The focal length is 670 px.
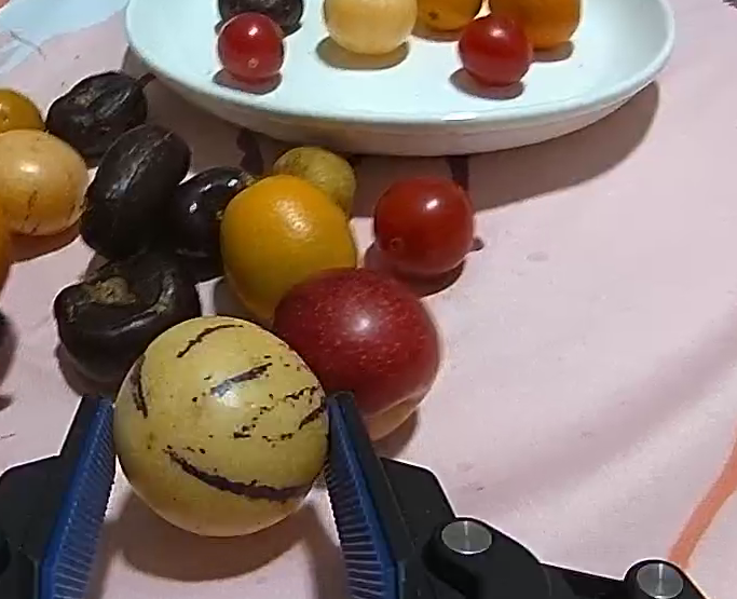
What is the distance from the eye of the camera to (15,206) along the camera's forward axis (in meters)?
0.190

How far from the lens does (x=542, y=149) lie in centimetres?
24.4

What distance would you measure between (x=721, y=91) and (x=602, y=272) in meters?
0.160

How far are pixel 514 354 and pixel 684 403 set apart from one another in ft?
0.167

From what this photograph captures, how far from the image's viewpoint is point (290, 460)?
111 millimetres

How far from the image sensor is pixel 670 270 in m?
0.201

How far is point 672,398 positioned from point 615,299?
3.9 centimetres

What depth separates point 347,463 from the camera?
0.343 ft

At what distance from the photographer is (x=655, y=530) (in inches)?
5.47

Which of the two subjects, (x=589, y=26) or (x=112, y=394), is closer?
(x=112, y=394)

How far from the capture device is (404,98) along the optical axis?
25.9 centimetres

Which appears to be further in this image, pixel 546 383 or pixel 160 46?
pixel 160 46

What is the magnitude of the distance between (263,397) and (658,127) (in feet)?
0.738

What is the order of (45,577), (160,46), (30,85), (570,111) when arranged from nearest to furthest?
(45,577) < (570,111) < (160,46) < (30,85)

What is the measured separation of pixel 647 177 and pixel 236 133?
162 mm

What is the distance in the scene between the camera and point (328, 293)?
0.145m

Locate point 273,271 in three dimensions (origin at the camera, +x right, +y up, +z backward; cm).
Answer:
(-2.4, 0.7, -16.6)

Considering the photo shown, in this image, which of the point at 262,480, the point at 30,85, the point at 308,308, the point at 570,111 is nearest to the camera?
the point at 262,480

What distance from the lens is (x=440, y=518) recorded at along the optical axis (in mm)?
92

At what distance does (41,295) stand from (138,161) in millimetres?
55

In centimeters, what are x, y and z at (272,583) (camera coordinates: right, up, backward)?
(-1.8, -6.1, -13.3)

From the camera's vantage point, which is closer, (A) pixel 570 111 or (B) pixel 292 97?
(A) pixel 570 111

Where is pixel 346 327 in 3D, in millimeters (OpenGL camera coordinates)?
(-4, -6, -140)
